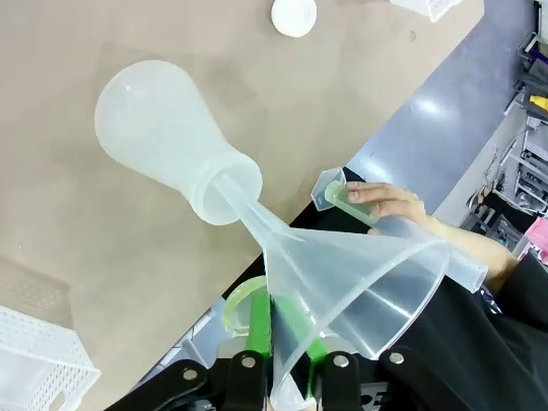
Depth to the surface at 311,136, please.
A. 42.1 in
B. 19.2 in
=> B. 19.2 in
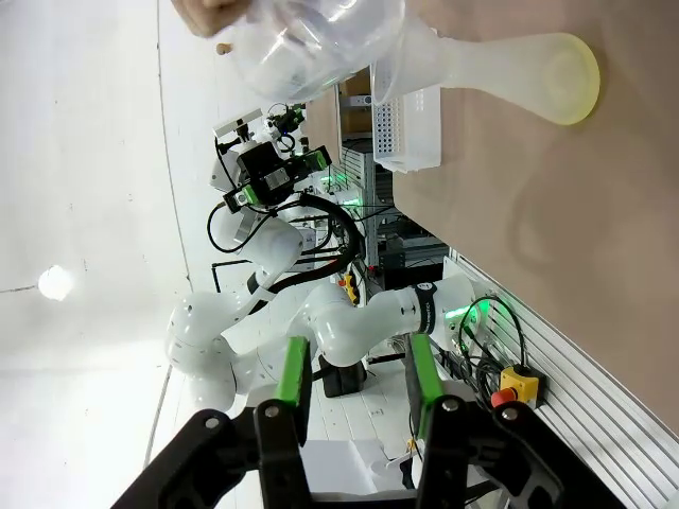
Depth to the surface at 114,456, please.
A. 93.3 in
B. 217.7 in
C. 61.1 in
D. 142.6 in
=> A. 93.3 in
